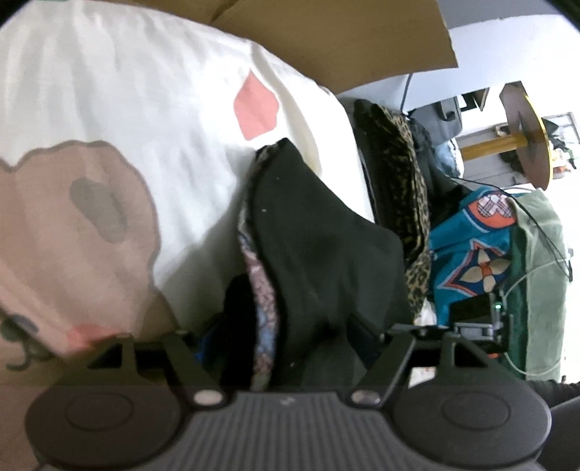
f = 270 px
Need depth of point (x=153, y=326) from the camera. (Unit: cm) 11.0
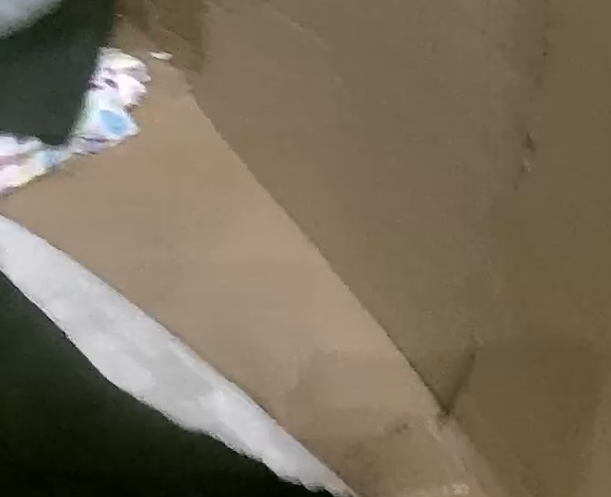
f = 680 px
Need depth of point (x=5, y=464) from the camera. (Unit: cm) 21.6
